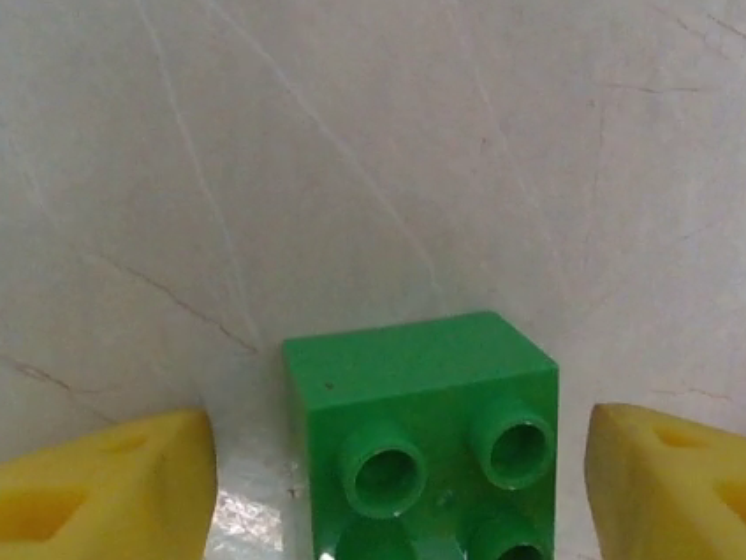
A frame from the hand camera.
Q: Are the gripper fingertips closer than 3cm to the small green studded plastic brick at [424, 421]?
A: Yes.
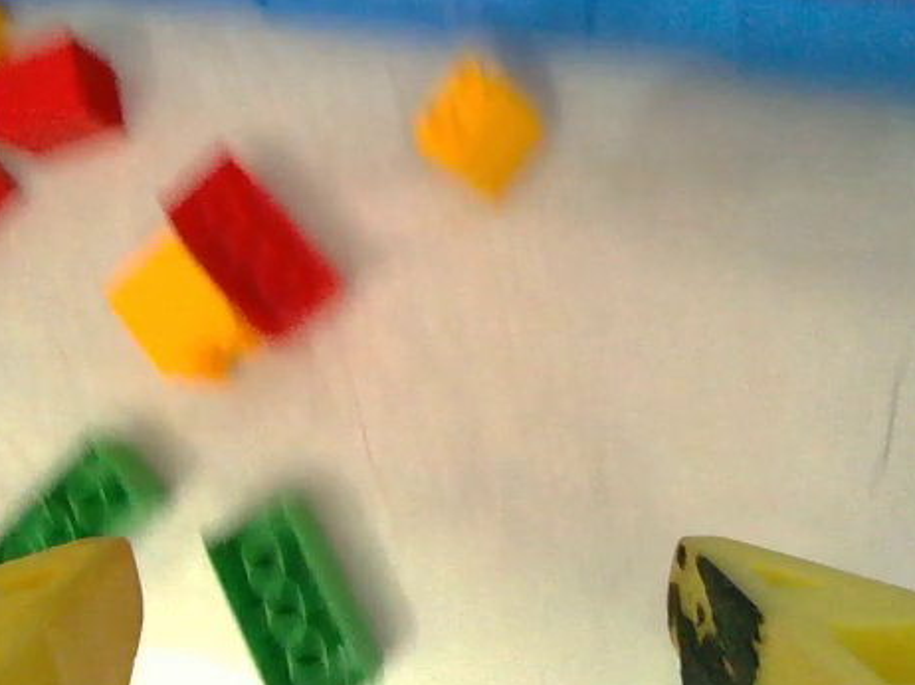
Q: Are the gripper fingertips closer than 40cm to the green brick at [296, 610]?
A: Yes.
